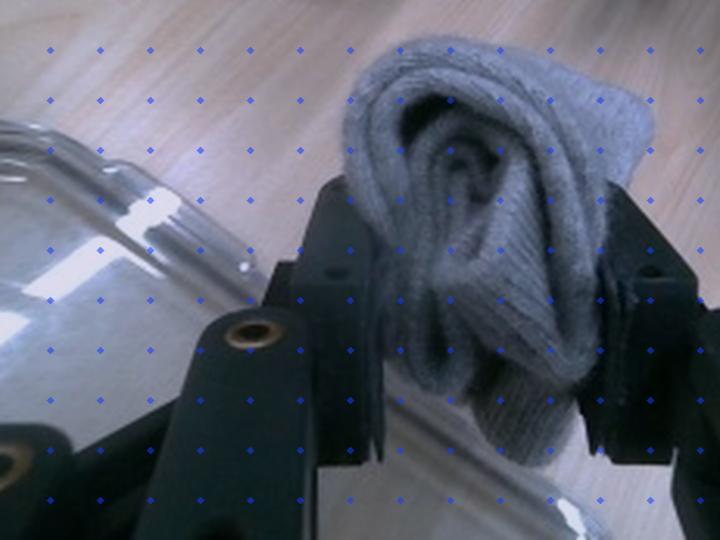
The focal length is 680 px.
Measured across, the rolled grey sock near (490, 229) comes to 0.03 m.
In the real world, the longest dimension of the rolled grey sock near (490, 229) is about 0.05 m.
